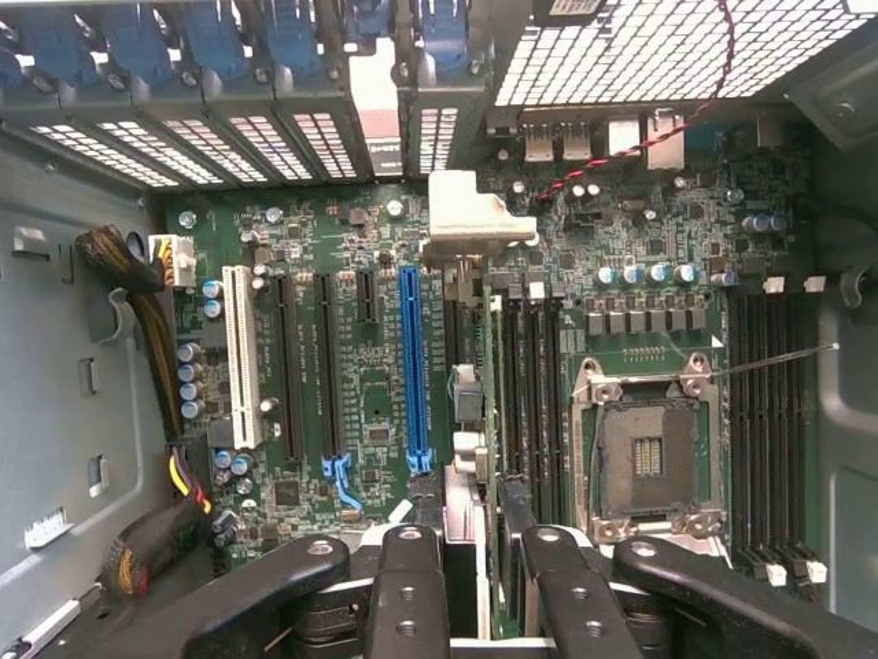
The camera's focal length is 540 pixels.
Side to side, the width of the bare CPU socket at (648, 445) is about 4.9 cm.
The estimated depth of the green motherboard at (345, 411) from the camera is 26.7 cm.
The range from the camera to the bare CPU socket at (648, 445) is 27.3 cm.
